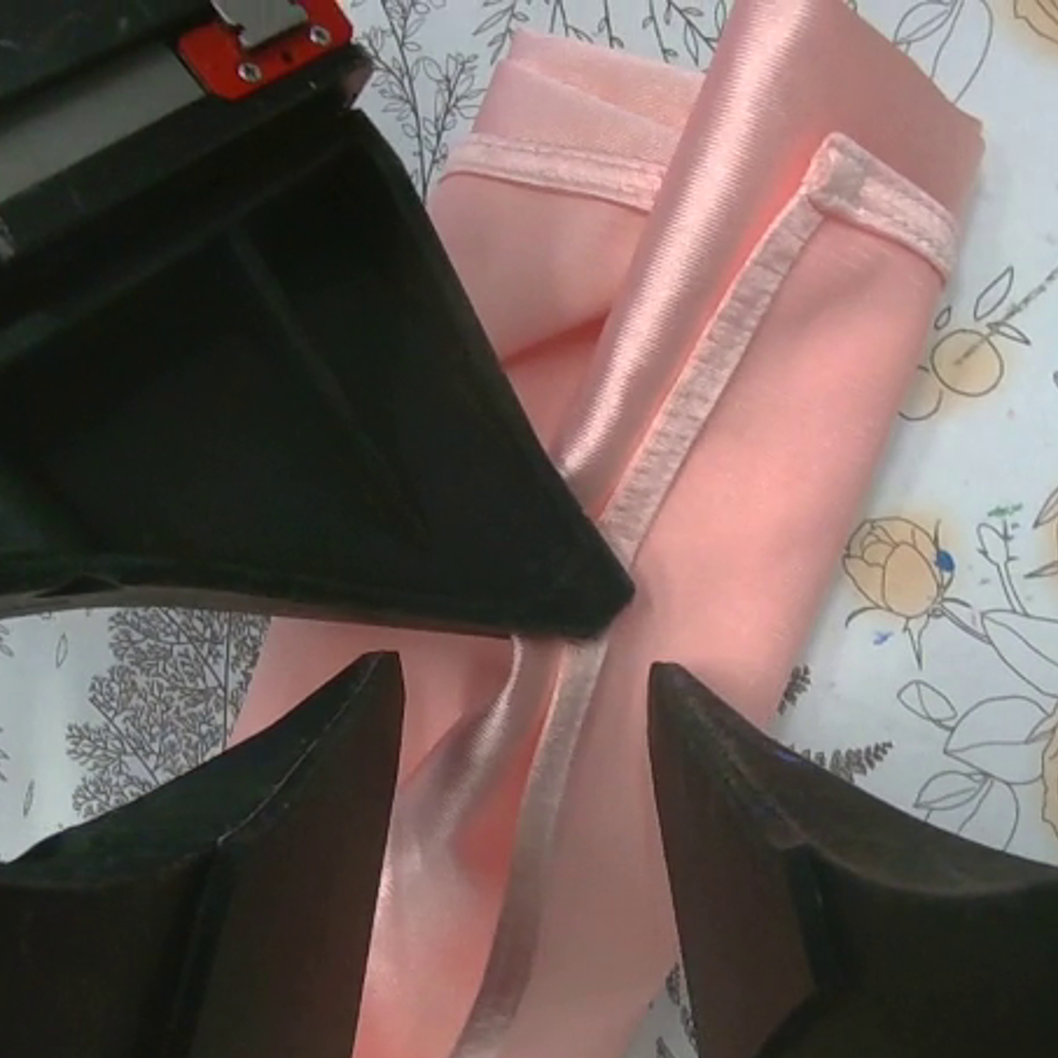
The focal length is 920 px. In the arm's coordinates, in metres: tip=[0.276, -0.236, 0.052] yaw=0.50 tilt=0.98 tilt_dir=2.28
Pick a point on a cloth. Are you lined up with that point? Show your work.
Cloth: pixel (701, 262)
Going straight down, the gripper lands at: (527, 678)
Offset right in the picture: about 0.029 m
Offset up in the picture: about 0.067 m
Picture right, in the arm's axes = (cos(yaw), sin(yaw)) = (cos(0.50), sin(0.50)) = (0.878, 0.479)
Picture up, in the arm's axes = (-sin(yaw), cos(yaw)) = (-0.479, 0.878)
Move = offset right * picture right + offset up * picture up = 0.029 * (0.878, 0.479) + 0.067 * (-0.479, 0.878) = (-0.007, 0.073) m
Target = tip + move = (0.276, -0.236) + (-0.007, 0.073) = (0.269, -0.163) m
Distance to move = sqrt((-0.007)^2 + 0.073^2) = 0.073 m
Lined up (within 0.02 m)? 0.073 >= 0.02, so no
